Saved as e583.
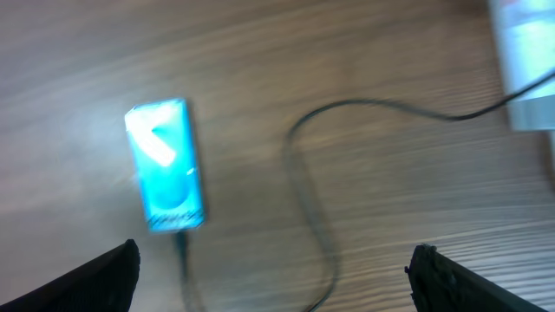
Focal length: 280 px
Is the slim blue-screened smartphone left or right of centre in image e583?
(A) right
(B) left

(B)

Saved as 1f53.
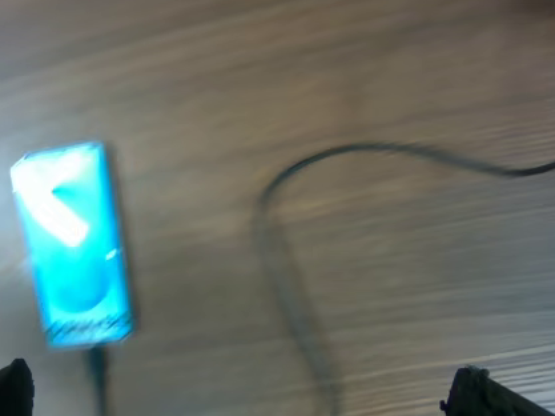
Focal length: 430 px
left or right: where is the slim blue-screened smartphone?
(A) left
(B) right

(A)

